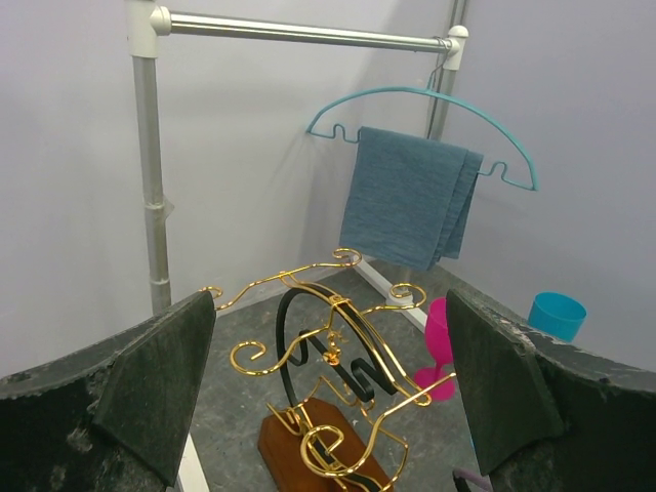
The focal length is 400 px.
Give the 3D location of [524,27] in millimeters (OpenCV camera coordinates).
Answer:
(381, -438, 793)

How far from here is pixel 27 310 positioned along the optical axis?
608 millimetres

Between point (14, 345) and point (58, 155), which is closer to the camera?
point (58, 155)

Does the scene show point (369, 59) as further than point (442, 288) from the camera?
No

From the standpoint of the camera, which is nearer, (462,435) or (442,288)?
(462,435)

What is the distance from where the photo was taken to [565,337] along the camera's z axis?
66.6 centimetres

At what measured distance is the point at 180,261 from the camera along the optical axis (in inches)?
28.44

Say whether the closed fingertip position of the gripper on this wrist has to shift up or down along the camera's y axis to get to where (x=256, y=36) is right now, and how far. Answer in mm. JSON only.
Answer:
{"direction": "up", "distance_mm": 251}

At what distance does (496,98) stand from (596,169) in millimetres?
259

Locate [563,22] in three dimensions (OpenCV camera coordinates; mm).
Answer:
(427, -416, 737)

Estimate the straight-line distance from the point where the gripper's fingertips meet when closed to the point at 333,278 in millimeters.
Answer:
830

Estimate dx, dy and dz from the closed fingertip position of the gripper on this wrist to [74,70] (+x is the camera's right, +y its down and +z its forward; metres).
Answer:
(-0.331, -0.244, 0.358)

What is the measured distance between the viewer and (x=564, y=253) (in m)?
0.85

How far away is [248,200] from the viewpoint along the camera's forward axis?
753 millimetres

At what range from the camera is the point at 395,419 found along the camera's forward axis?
649 millimetres

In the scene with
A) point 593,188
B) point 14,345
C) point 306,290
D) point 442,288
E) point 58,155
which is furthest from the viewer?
point 442,288

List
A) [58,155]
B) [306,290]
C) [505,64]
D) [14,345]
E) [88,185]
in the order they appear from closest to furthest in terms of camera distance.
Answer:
[306,290] → [58,155] → [88,185] → [14,345] → [505,64]

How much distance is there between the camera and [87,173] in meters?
0.57

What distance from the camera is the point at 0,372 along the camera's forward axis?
626 millimetres

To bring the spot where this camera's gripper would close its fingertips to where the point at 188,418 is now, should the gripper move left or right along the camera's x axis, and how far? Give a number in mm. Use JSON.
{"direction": "left", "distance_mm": 42}

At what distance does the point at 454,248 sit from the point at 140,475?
721mm

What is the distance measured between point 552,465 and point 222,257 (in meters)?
0.74

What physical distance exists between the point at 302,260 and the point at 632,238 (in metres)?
0.66

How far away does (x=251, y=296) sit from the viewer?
33.97 inches

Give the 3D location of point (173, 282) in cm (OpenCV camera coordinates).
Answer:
(-29.5, 6.8, 73.2)

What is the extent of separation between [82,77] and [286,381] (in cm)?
50.7

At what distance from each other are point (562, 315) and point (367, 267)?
0.44 m
